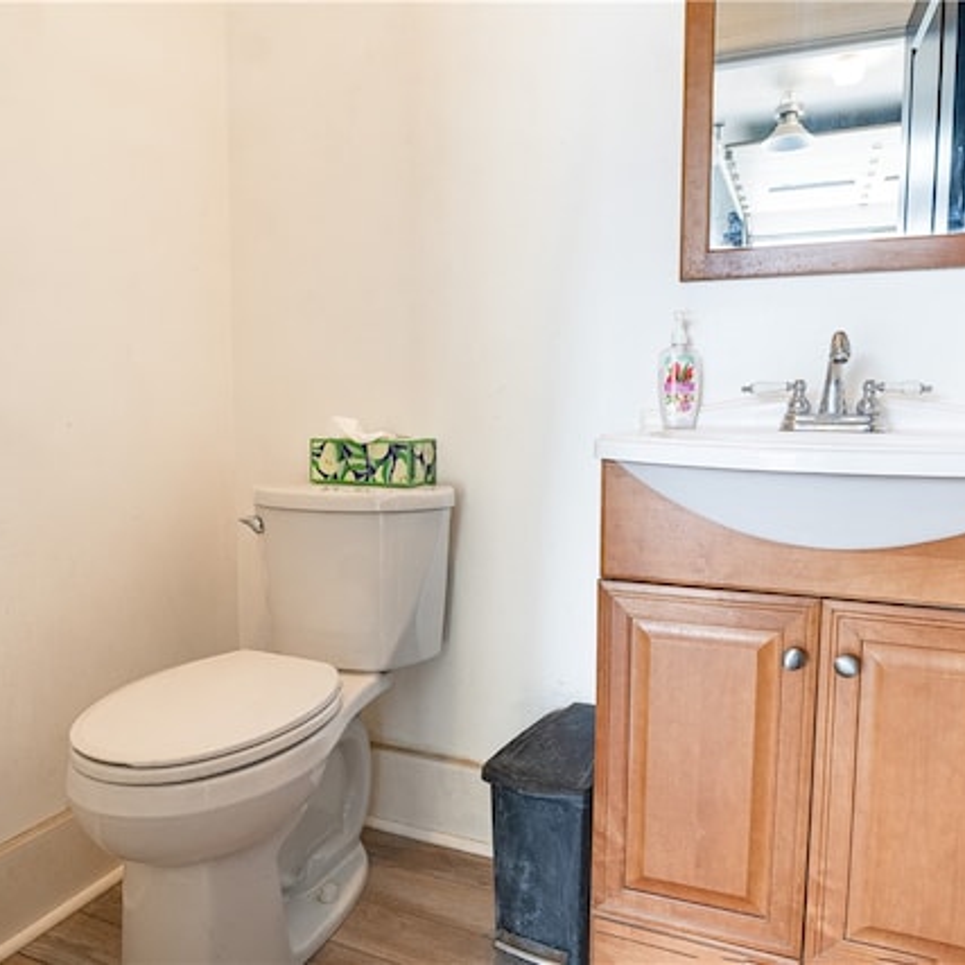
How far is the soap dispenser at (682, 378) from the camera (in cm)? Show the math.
Edges: (680, 311), (679, 430)
Actual size ≈ 21.3 cm
Size in pixels = √((680 - 679)² + (430 - 311)²) = 119 px
Focal length ≈ 790 px
Depth = focal length × actual size / size in pixels = 790 × 21.3 / 119 = 141.4 cm
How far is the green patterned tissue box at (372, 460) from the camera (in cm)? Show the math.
Edges: (308, 462), (436, 462)
Actual size ≈ 26.0 cm
Size in pixels = 436 - 308 = 128 px
Depth = focal length × actual size / size in pixels = 790 × 26.0 / 128 = 160.5 cm
